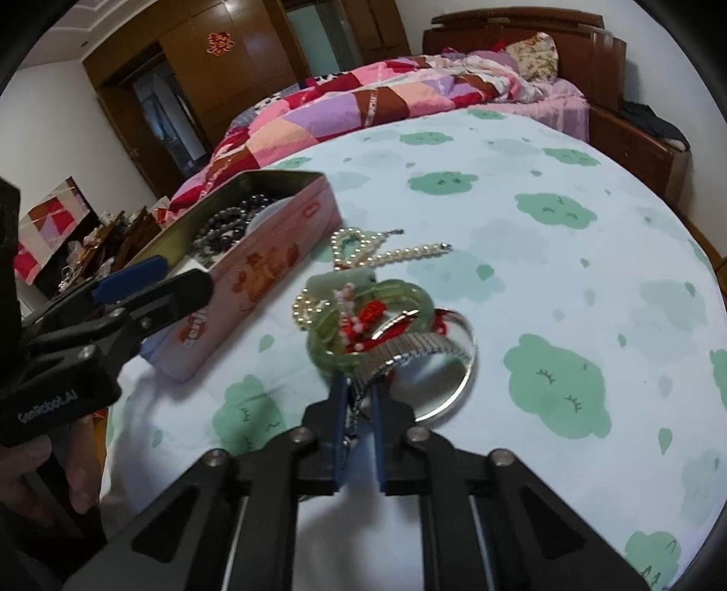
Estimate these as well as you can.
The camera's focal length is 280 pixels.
distance from camera to the surface at [266, 193]? Answer in centimeters.
Answer: 28.9
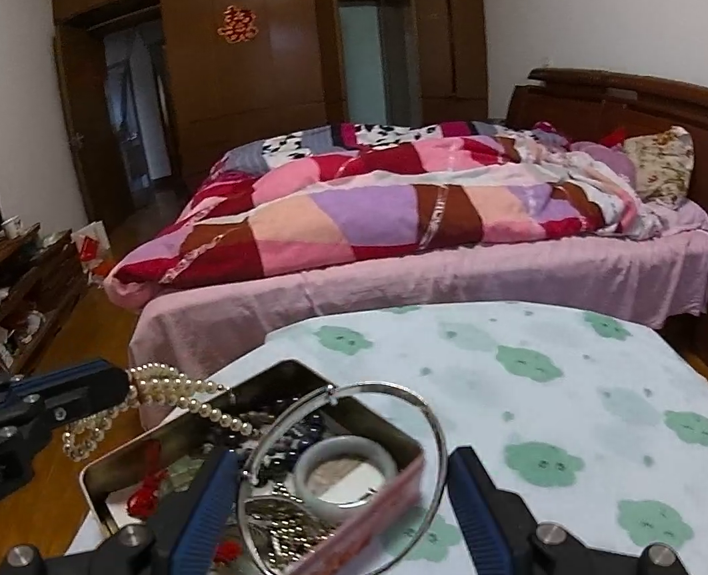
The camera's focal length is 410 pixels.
distance from camera to the pearls located at [170, 392]? Answer in centimeters.
Answer: 17.9
